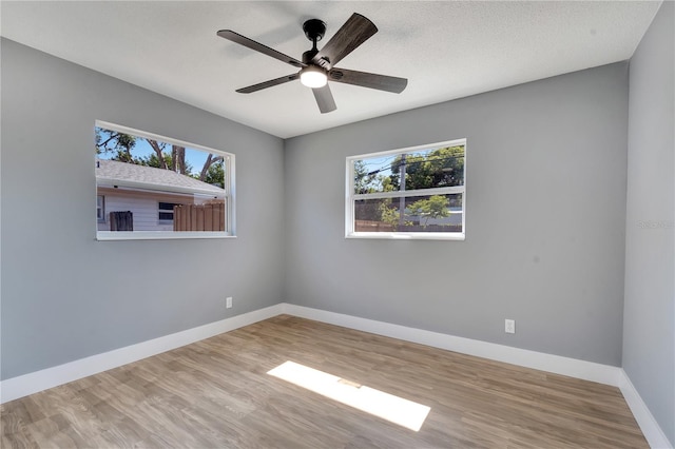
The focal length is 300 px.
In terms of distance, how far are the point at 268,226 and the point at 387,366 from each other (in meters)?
2.37

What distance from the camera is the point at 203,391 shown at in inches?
87.4

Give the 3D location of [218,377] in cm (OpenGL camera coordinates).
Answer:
(-98, -126, -243)

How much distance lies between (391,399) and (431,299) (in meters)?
1.23

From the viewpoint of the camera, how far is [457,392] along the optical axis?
2.20 metres

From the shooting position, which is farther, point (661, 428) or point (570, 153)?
point (570, 153)

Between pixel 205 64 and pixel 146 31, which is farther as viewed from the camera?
pixel 205 64

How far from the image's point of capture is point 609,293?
2.31 meters

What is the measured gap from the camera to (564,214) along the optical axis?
246 centimetres

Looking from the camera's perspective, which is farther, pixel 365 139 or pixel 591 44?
pixel 365 139

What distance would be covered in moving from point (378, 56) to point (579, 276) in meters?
2.38

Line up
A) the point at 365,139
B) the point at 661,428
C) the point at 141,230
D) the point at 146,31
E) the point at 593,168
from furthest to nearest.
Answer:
the point at 365,139
the point at 141,230
the point at 593,168
the point at 146,31
the point at 661,428

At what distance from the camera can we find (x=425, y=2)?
1.71 metres

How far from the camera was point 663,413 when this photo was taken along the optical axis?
5.02ft

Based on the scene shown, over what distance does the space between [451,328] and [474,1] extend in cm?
268

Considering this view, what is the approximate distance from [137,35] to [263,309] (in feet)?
10.3

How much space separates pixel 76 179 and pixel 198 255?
4.16 feet

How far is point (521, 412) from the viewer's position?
6.44ft

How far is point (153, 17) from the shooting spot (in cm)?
184

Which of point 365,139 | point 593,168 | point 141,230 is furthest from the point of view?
point 365,139

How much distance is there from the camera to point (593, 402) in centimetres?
207

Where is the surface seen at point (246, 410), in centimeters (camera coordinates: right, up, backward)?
(-62, -126, -200)

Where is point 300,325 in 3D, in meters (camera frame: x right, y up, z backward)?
(-0.48, -1.29, -3.78)
